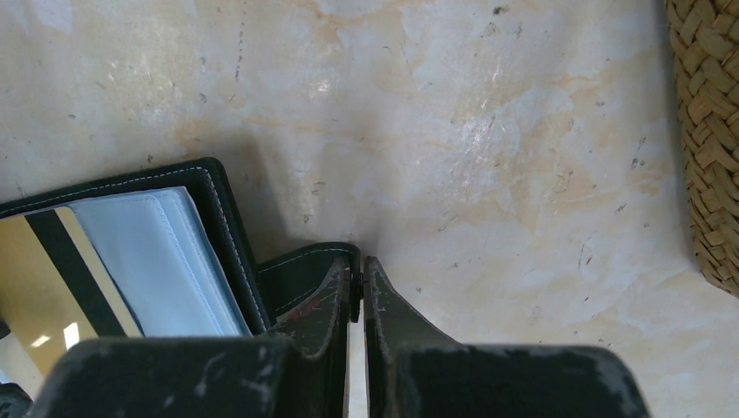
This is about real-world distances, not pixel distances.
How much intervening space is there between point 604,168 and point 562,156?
0.017 meters

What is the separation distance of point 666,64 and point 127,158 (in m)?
0.187

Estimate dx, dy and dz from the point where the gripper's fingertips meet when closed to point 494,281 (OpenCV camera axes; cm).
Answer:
(5.5, 0.8, 0.5)

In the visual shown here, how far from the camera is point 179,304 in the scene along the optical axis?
14.2 centimetres

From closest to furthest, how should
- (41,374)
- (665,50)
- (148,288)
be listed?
(665,50), (148,288), (41,374)

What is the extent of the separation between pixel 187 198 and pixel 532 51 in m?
0.118

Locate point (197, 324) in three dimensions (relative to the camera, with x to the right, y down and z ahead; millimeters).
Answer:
(-67, 44, 146)

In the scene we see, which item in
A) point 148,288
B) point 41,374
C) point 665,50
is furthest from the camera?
point 41,374

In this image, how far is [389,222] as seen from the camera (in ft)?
0.474

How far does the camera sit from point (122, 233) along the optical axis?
0.133 meters

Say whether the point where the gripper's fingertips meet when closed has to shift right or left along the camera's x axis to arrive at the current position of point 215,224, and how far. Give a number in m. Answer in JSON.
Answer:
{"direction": "left", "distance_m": 0.046}

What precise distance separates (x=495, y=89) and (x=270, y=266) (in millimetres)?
104

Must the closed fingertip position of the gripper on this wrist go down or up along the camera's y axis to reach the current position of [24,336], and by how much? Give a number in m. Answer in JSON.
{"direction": "down", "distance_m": 0.033}

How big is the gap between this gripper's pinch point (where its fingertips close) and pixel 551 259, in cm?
7.6

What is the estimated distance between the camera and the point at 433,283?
0.155 metres

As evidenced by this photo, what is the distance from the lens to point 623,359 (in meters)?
0.170

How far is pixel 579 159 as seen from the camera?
13.3 cm

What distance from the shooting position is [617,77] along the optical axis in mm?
122

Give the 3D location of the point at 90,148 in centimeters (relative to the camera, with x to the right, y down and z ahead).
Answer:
(-10.1, -2.3, 13.5)

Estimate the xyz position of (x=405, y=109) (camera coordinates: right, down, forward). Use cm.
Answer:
(1.2, -3.5, 12.7)

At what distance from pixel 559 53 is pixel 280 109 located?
93mm

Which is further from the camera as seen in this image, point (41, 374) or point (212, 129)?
point (41, 374)

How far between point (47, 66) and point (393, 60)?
11.5 cm

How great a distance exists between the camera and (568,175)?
0.136m

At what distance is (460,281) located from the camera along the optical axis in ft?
0.507

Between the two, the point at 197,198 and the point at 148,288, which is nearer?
the point at 197,198
